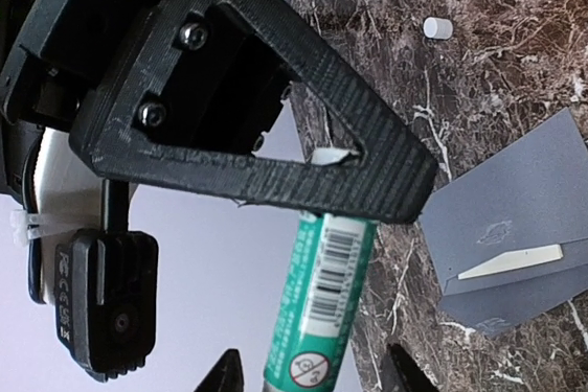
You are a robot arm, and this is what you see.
Cropping slivers off the image's lower edge, which object is lost sooner, the small white cap seen at x=435, y=27 or the envelope?
A) the envelope
B) the small white cap
Answer: A)
If the small white cap seen at x=435, y=27 were pushed sideways toward the image's middle, would it go right or left?
A) left
B) right
Answer: A)
In a per-half count of items, which half's total, left or right, does the envelope add to?
A) right
B) left
Answer: A)
